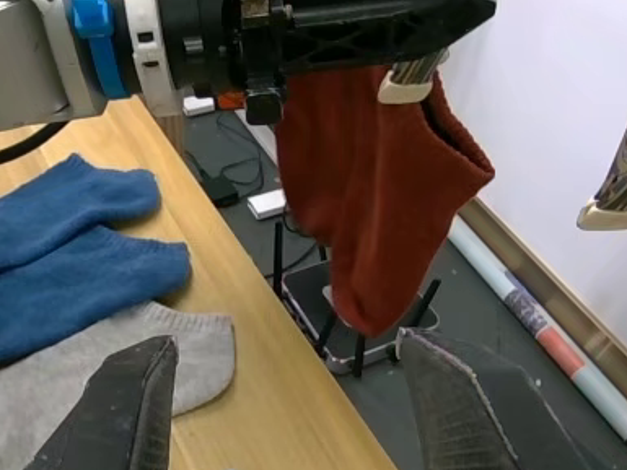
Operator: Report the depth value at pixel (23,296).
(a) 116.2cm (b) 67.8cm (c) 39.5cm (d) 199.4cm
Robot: (c) 39.5cm
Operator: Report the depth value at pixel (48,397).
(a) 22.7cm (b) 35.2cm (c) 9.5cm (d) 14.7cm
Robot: (b) 35.2cm
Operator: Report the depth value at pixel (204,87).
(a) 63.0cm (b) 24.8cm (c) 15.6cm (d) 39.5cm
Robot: (b) 24.8cm
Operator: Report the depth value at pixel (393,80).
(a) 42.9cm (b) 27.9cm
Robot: (b) 27.9cm
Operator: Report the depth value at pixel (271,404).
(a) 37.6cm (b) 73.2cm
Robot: (a) 37.6cm
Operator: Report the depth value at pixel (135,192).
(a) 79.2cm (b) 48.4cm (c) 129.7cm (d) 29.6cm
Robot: (b) 48.4cm
